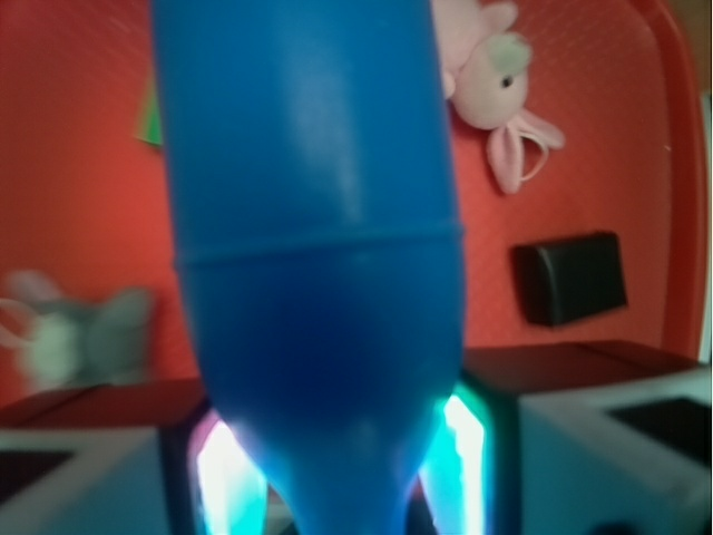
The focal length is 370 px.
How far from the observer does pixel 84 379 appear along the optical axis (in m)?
0.143

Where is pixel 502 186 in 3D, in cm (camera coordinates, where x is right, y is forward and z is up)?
(7.6, 16.7, 4.0)

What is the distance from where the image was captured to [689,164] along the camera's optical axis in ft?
0.592

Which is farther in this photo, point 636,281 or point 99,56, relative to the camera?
point 636,281

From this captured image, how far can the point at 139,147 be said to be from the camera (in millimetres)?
156

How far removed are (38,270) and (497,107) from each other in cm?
21.1

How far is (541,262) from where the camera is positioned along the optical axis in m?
0.162

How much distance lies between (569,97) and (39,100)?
250 millimetres

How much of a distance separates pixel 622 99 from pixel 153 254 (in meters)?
0.248

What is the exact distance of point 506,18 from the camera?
0.135m

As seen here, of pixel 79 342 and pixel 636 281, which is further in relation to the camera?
pixel 636 281

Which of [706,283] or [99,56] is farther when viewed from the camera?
[706,283]

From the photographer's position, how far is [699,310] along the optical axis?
0.601 feet

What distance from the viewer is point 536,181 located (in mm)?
179

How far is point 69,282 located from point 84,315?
0.021m

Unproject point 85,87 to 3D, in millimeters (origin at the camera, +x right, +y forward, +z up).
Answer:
(-110, 149, 80)

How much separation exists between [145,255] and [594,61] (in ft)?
0.792

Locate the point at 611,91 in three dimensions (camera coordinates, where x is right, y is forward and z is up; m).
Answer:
(0.143, 0.178, 0.095)

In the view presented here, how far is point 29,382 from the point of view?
163 mm

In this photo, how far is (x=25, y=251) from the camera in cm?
15.5

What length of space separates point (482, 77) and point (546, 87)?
0.062m
